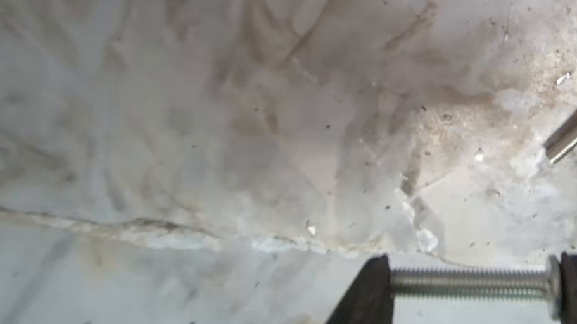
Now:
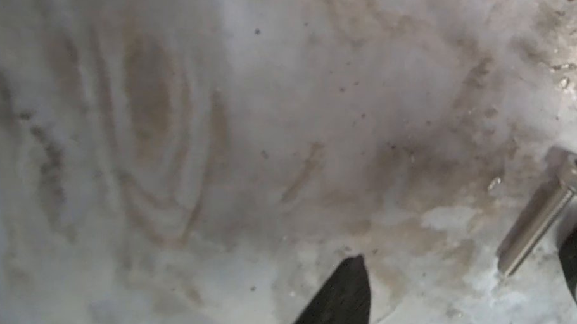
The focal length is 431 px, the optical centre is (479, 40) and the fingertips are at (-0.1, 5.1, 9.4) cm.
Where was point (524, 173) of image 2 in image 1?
out of view
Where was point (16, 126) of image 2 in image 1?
out of view
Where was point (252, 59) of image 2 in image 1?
out of view
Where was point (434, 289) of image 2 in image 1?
[483, 165]
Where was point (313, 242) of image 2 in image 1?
[396, 94]
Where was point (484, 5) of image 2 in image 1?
out of view
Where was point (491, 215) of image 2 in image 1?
[551, 107]
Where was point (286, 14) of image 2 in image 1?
out of view
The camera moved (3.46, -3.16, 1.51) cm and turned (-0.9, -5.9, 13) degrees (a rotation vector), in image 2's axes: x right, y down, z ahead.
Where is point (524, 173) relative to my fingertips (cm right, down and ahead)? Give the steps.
Match in image 1: out of view, so can't triangulate
Depth by eye ~ 10.5 cm
Right of the camera ~ 1.1 cm
Down from the camera ~ 3.0 cm
Offset = (right, down, depth) - fingertips = (1.1, 3.0, 10.5) - (-0.1, 5.1, 9.4) = (1.2, -2.1, 1.1) cm
If I closed now, would that point be between the fingertips? no
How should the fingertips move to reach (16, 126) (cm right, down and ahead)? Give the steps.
Match in image 1: out of view, so can't triangulate
Depth by eye ~ 9.3 cm
Right of the camera ~ -10.1 cm
Down from the camera ~ 1.7 cm
Offset = (right, down, depth) - fingertips = (-10.1, 1.7, 9.3) - (-0.1, 5.1, 9.4) = (-10.0, -3.4, -0.1) cm
If I closed now, would that point be between the fingertips? no
